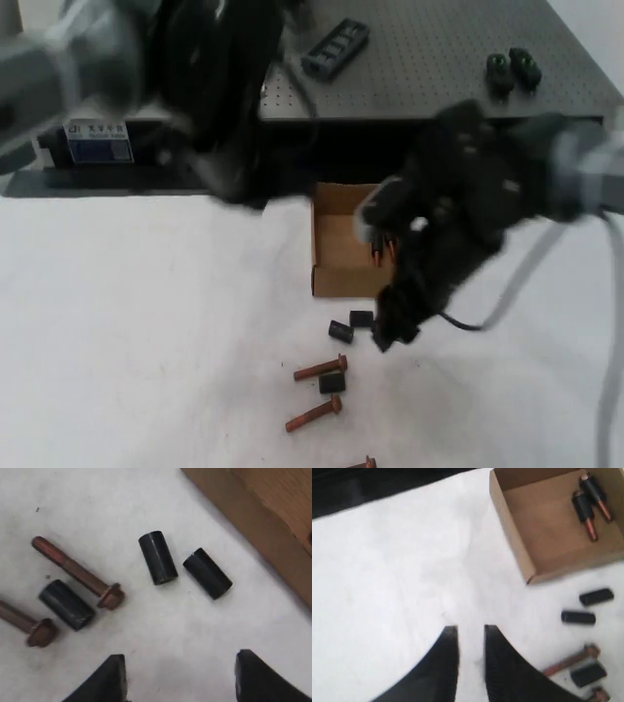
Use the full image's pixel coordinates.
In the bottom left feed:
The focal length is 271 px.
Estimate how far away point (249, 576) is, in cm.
20.6
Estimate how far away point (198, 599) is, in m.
0.205
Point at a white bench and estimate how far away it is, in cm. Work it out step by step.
Location: (167, 629)
Opposite edges: (6, 601), (298, 601)
Span in the image = 298 - 6 = 292 px
Actual span: about 21.9 cm
Depth = focal length * actual span / span in the image = 271 * 21.9 / 292 = 20.3 cm
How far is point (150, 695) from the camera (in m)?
0.198
